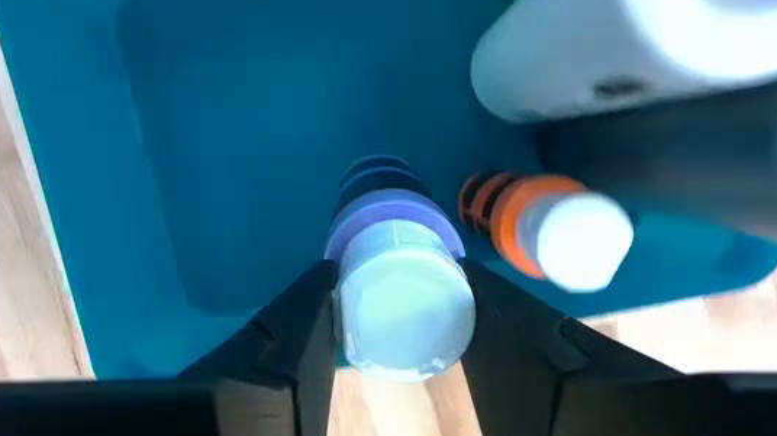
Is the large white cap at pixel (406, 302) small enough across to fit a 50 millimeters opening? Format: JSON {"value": true}
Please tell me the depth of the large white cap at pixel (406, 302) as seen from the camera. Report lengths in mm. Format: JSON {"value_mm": 88}
